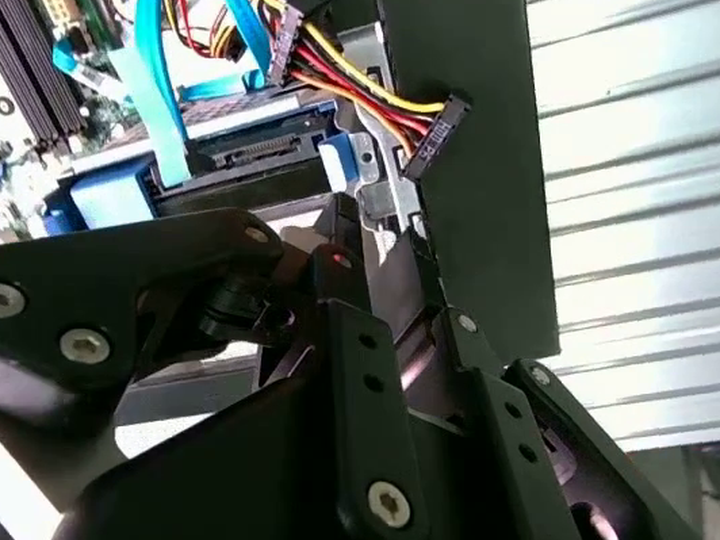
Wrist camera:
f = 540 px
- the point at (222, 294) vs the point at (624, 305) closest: The point at (222, 294).
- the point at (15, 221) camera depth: 34.5 centimeters.
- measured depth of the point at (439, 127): 13.6 centimeters.
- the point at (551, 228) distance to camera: 35.7 centimeters.
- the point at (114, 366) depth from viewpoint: 6.8 centimeters.
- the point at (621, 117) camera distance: 31.9 centimeters.
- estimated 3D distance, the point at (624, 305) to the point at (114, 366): 38.4 centimeters.
